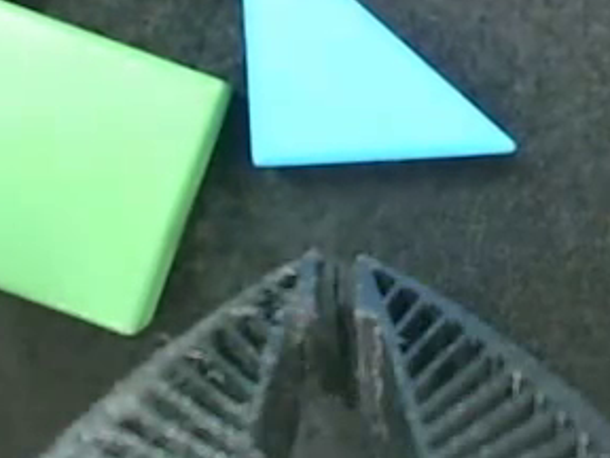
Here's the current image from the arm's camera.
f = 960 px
[INFO] the green square at (60, 157) camera distance: 13.5 centimeters
[INFO] sensor-to-spot at (73, 49) distance: 13.3 centimeters
[INFO] larger camera distance the spot at (359, 202) or the spot at (435, 297): the spot at (359, 202)
[INFO] the spot at (445, 306) camera range: 11.5 centimeters
[INFO] the spot at (331, 54) depth value: 12.7 centimeters
[INFO] depth to the spot at (439, 124): 12.6 centimeters
